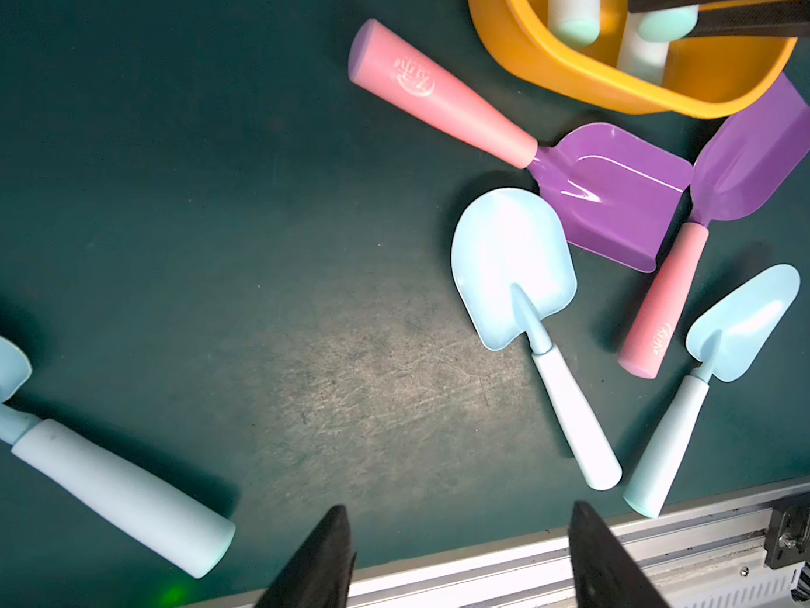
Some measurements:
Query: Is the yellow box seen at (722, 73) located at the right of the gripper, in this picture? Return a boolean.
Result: true
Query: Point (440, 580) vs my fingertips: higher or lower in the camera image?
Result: lower
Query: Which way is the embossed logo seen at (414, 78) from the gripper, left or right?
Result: left
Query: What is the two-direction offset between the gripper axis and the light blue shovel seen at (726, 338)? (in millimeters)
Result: right by 206 mm and down by 91 mm
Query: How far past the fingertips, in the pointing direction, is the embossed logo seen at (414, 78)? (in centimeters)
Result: 13.2 cm
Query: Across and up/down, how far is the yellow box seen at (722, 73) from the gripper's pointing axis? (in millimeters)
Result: right by 140 mm and up by 84 mm
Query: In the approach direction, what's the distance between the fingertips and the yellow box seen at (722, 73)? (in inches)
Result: 6.7 in
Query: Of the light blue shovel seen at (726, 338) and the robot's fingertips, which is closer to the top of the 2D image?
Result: the light blue shovel seen at (726, 338)
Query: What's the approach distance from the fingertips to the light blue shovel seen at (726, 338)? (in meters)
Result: 0.188 m
